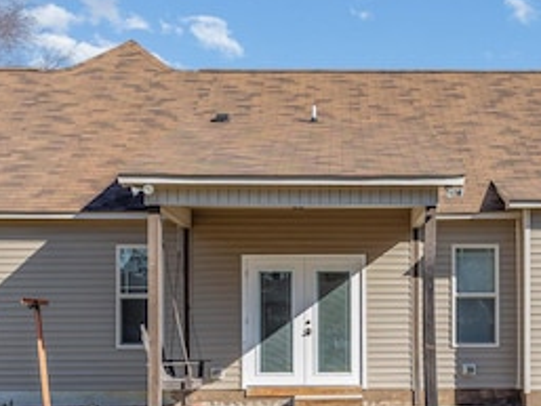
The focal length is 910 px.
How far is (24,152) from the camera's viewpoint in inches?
564

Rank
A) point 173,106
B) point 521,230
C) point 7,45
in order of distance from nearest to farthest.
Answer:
point 521,230 → point 173,106 → point 7,45

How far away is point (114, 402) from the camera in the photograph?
13.1 m

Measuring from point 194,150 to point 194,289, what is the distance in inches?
89.2

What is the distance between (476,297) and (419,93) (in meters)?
4.38

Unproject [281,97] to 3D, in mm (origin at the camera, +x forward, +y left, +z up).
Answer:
(15656, -198, 1770)

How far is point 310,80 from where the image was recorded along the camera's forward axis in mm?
16220

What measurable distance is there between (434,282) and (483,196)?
6.45ft

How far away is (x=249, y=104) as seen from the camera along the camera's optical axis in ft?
50.7

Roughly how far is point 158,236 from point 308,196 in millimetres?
1830

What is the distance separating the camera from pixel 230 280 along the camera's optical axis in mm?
13069

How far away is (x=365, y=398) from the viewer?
41.5 feet

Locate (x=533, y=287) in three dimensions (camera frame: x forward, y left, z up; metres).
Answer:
(12.15, -3.60, -1.14)

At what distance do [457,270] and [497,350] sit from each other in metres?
1.27

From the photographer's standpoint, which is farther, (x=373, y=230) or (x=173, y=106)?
(x=173, y=106)

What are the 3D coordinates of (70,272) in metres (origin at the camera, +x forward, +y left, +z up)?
(13.21, 2.81, -1.00)

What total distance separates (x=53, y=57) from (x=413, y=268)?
2583 cm

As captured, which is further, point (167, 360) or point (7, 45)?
point (7, 45)

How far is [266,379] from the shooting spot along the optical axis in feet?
42.2

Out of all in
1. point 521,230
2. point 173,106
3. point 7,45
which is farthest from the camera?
point 7,45

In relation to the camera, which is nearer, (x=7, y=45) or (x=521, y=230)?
(x=521, y=230)

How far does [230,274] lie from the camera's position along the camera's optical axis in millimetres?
13083

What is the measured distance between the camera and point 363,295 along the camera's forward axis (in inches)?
506
